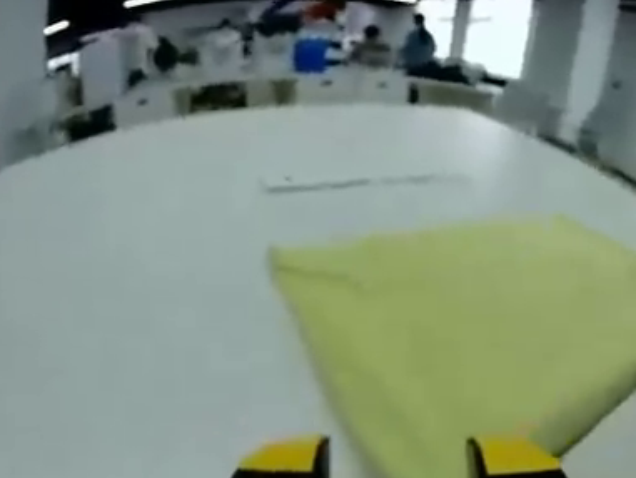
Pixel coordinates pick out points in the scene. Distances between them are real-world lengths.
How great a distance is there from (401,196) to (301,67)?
2.171 meters

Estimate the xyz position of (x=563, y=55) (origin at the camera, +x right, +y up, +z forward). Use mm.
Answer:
(2748, 2383, 3130)

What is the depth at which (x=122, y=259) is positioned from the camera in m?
0.293

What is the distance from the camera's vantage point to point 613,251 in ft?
0.990

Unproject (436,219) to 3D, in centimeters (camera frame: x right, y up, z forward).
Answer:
(12.0, 2.1, 34.9)

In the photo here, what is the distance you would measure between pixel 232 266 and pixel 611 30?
16.638 feet

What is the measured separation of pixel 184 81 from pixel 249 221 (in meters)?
2.154

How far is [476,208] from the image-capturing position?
1.249 feet

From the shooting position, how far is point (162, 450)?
0.469 feet

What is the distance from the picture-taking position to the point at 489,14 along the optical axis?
4.436 m

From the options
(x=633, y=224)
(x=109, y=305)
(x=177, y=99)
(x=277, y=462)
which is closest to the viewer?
(x=277, y=462)

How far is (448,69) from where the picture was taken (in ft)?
8.104

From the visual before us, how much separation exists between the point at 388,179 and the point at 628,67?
4941 millimetres

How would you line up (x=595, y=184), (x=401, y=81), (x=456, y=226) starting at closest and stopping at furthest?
(x=456, y=226) → (x=595, y=184) → (x=401, y=81)

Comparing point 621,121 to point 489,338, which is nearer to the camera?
point 489,338

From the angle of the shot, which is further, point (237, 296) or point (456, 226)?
point (456, 226)

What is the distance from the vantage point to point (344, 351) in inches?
7.81

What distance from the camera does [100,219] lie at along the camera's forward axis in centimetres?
37.0

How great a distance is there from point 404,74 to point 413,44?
222.1 centimetres

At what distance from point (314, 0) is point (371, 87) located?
14.373ft

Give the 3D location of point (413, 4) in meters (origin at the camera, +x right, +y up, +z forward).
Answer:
(1.440, 4.407, 5.369)

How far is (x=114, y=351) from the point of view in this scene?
0.199 meters

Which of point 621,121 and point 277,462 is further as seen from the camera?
point 621,121
